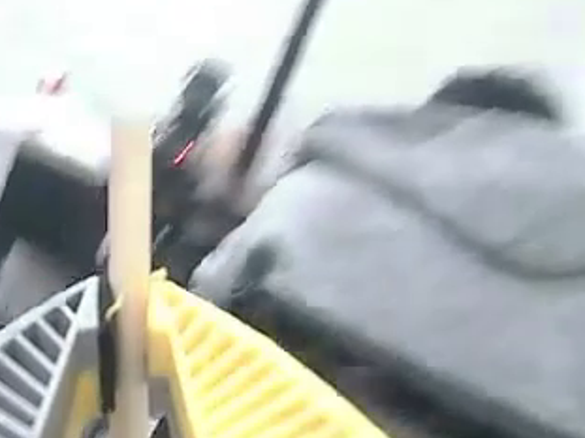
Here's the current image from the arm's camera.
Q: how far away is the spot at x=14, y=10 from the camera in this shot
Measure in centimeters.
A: 201.5
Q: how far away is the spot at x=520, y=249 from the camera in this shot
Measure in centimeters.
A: 77.8
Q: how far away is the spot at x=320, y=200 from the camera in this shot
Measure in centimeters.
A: 82.1
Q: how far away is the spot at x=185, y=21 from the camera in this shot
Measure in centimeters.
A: 200.5
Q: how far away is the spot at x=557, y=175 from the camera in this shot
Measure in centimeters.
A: 82.5
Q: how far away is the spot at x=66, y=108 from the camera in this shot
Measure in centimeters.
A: 184.9
